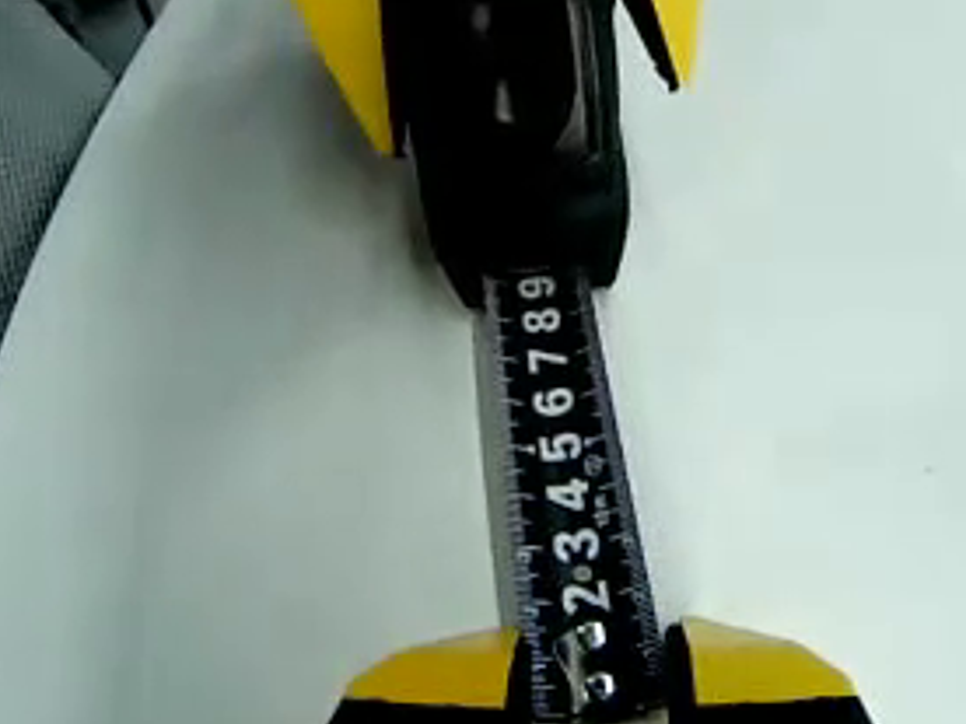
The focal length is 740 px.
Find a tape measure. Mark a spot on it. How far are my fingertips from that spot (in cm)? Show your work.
Where the fingertips would meet: at (600, 621), depth ≈ 12.5 cm
Tape measure: at (575, 543), depth ≈ 12.4 cm
Ahead = object depth - fingertip depth = 12.4 - 12.5 = -0.1 cm
Right of the fingertips ≈ -0.4 cm
Down from the fingertips ≈ -1.6 cm
Straight-line distance = sqrt(ahead^2 + right^2 + down^2) = sqrt((-0.1)^2 + (-0.4)^2 + (-1.6)^2) = 1.7 cm
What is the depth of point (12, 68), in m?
0.211
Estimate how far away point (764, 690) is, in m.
0.084
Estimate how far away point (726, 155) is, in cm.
20.2
